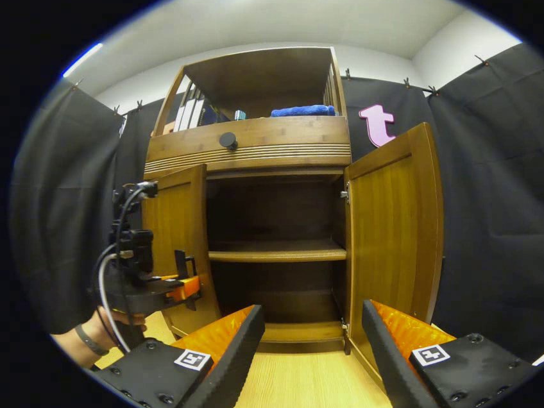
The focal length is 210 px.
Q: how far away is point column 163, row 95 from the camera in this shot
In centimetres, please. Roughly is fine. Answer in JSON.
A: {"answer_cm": 113}
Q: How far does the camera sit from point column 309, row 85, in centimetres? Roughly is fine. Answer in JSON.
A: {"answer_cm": 81}
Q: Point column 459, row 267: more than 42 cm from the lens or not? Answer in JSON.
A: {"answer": true}
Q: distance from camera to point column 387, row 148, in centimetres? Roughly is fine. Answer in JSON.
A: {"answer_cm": 26}
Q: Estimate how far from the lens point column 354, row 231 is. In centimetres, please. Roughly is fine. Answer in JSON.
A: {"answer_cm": 42}
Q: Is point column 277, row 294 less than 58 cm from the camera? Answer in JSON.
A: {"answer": false}
